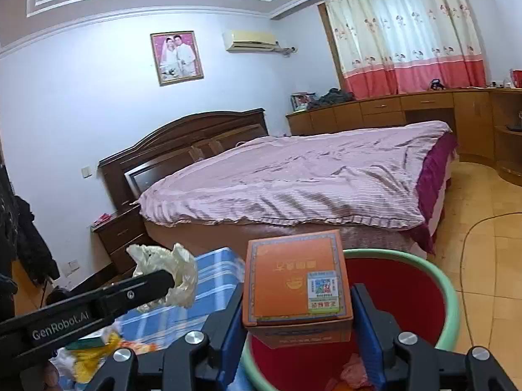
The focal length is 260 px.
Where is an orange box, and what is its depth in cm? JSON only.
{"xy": [297, 300], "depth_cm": 9.9}
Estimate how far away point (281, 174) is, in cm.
131.9
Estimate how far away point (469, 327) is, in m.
0.744
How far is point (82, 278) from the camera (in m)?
1.609
